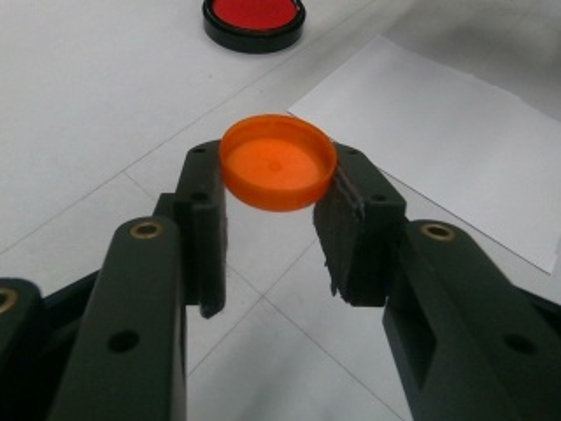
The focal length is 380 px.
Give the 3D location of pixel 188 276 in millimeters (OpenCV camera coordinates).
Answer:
(-21, 15, 84)

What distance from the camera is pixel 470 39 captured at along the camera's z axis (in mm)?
282

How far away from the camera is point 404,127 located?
0.22 metres

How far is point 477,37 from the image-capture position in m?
0.28

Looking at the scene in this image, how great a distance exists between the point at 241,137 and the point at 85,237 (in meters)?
0.10

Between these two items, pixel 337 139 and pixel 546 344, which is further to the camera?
pixel 337 139

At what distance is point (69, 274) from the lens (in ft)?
0.49

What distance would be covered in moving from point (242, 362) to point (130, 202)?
0.09 metres

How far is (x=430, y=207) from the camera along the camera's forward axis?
0.19 metres

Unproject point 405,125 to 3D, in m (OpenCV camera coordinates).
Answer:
(0.071, -0.048, 0.224)

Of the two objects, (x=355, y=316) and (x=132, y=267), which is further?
(x=355, y=316)

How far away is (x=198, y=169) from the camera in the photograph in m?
0.09

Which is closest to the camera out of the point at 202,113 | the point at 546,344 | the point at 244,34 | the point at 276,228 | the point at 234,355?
the point at 546,344

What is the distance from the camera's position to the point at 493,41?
28.4 centimetres

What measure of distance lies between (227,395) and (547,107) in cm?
25.0

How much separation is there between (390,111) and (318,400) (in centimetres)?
16.3

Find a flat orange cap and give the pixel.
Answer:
(277,164)

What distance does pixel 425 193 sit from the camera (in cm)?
19.7
